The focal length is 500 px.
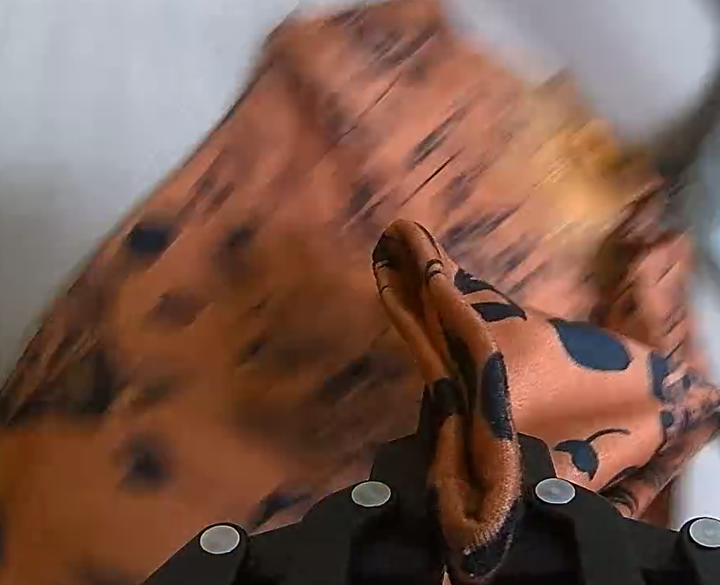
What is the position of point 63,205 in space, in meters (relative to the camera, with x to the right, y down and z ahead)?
(-0.154, -0.040, 0.219)

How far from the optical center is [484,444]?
80 millimetres

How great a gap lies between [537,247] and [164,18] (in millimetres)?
309

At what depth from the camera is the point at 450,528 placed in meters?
0.07

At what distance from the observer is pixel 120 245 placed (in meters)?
0.22

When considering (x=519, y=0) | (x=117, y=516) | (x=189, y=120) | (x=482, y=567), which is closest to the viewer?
(x=482, y=567)

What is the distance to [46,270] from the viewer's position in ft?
0.68

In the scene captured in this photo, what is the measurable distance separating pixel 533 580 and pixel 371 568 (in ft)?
0.08

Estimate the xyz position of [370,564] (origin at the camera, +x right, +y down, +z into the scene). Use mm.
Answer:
(0, 41, 68)

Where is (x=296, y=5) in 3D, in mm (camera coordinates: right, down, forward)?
(-61, -230, 356)

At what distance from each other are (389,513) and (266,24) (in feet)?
1.17

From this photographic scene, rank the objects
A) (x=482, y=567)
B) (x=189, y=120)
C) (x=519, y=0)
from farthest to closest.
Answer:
(x=519, y=0) → (x=189, y=120) → (x=482, y=567)

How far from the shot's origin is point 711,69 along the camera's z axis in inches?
19.34

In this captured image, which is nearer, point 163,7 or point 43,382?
point 43,382

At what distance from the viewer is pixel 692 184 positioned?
496 millimetres

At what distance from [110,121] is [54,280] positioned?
0.10m

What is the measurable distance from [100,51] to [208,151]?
10.3cm

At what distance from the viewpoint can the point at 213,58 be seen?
0.970 feet

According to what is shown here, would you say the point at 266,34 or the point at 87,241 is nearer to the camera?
the point at 87,241

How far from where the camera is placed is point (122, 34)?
0.860ft

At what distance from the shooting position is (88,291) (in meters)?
0.21
